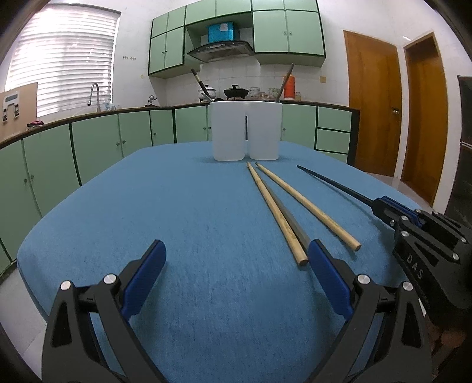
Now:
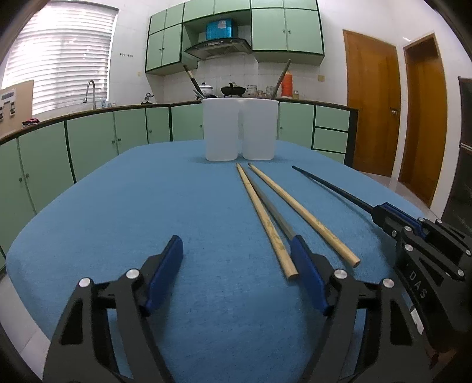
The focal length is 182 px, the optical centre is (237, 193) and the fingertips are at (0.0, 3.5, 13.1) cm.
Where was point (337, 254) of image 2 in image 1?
[339, 238]
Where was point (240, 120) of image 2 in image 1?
[246, 122]
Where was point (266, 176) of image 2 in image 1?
[273, 174]
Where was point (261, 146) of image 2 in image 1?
[265, 147]
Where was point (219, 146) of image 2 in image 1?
[227, 147]
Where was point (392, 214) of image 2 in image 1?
[390, 206]
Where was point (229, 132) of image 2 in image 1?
[236, 134]
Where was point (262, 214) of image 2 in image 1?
[274, 208]
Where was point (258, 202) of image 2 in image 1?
[269, 197]
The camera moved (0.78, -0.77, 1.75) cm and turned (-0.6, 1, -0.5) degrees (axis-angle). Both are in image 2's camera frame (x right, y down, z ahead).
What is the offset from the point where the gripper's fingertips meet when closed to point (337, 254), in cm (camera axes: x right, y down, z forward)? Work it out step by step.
Same point in image 1: (339, 238)
Lens distortion: too large to triangulate
Depth by eye ≈ 11.6 cm
Right of the camera ≈ 7.6 cm
Down from the camera ≈ 4.5 cm
From the fingertips = (right, down, depth) - fingertips = (7.6, 4.5, 11.6) - (0.0, 3.5, 13.1) = (7.6, 1.0, -1.5) cm
Between the fingers? no
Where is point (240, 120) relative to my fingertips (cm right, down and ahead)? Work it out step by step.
Same point in image 1: (246, 122)
Lens distortion: small
With the camera's turn undone = (246, 122) rotated by (0.6, -1, 0.5) degrees = (243, 120)
Parallax in x = 243 - 240 = 3 px, too small to triangulate
Depth by eye ≈ 32.8 cm
Right of the camera ≈ 0.7 cm
Down from the camera ≈ -14.0 cm
From the fingertips = (right, down, depth) - fingertips = (0.7, -14.0, 32.8) - (0.0, 3.5, 13.1) = (0.7, -17.5, 19.7) cm
Between the fingers? no
